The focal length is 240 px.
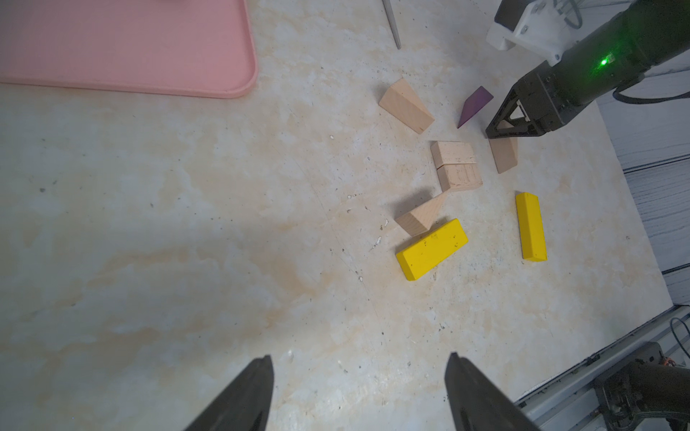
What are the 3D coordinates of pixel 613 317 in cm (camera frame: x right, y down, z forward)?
(42.5, 14.2, 38.6)

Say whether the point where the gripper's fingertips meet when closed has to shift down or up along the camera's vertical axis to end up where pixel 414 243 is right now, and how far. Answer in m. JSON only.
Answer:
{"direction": "up", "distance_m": 0.030}

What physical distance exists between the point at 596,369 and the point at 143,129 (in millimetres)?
576

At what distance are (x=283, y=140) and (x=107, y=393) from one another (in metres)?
0.212

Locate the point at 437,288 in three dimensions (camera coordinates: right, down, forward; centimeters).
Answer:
(9.7, 6.8, 26.4)

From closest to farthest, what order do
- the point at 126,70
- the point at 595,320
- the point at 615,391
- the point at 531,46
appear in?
1. the point at 126,70
2. the point at 531,46
3. the point at 615,391
4. the point at 595,320

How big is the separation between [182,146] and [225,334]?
0.145 metres

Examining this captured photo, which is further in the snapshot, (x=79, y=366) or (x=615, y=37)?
(x=615, y=37)

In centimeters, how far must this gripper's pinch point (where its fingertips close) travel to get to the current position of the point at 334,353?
12.5

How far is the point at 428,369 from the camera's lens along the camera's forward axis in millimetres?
237

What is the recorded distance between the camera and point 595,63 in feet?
0.750

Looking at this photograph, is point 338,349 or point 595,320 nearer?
point 338,349

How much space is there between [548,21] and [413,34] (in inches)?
6.29

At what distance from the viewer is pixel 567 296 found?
35.0 cm

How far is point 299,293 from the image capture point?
0.678ft

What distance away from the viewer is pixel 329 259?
22.4 cm

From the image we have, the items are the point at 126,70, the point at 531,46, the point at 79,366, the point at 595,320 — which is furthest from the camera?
the point at 595,320

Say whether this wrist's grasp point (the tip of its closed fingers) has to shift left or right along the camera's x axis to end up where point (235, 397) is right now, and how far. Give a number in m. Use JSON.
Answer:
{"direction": "left", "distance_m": 0.033}

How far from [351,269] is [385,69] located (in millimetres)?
243

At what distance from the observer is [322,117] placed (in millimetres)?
256

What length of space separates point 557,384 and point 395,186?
307mm

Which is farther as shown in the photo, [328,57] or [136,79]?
[328,57]

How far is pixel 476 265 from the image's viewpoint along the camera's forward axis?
293 mm

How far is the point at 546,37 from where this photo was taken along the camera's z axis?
0.253 metres

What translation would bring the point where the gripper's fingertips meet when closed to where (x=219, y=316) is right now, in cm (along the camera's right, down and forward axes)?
(-9.8, 1.6, 8.6)

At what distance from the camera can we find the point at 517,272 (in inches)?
12.55

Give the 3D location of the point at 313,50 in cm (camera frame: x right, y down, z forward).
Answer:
(-4.0, -18.1, 27.1)
